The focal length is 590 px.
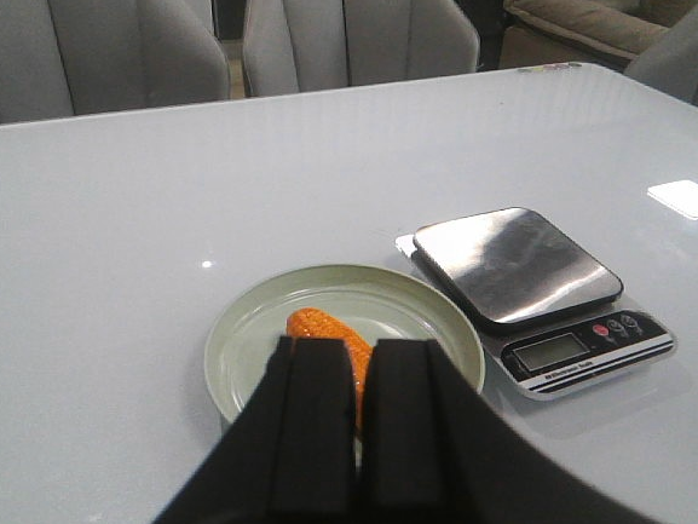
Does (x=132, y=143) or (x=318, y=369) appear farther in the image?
(x=132, y=143)

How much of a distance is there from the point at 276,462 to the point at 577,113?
2.999 ft

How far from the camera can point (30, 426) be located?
1.315 feet

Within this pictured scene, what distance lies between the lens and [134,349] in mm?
459

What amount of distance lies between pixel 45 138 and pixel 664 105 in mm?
898

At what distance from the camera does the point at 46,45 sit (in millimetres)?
979

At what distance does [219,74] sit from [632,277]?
74.2cm

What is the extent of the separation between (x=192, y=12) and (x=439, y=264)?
0.753 metres

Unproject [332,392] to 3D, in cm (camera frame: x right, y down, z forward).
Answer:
(-0.3, 2.1, 9.6)

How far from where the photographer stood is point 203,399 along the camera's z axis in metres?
0.419

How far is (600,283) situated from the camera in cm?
48.2

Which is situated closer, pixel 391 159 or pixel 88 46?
pixel 391 159

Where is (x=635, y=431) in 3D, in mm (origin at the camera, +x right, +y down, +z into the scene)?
(196, 116, 410)

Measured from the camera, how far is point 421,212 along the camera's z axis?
636 mm

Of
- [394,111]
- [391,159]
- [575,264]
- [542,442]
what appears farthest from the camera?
[394,111]

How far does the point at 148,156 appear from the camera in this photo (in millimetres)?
725

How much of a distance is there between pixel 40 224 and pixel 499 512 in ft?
2.046

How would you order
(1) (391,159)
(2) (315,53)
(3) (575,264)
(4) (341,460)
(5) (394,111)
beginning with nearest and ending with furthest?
(4) (341,460), (3) (575,264), (1) (391,159), (5) (394,111), (2) (315,53)

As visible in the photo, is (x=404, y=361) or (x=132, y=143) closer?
(x=404, y=361)

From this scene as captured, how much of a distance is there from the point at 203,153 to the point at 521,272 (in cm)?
43.3

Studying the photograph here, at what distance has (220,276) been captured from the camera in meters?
0.535

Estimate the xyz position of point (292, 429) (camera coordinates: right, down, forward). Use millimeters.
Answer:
(-8, 24, 87)

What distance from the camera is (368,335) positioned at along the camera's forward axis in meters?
0.469
